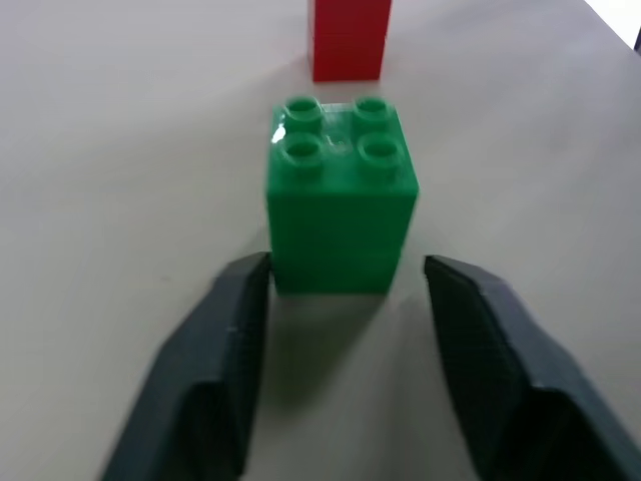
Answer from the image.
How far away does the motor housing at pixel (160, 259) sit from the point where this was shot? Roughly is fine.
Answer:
The camera can't see the motor housing from here.
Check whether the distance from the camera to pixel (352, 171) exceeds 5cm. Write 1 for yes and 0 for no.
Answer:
1
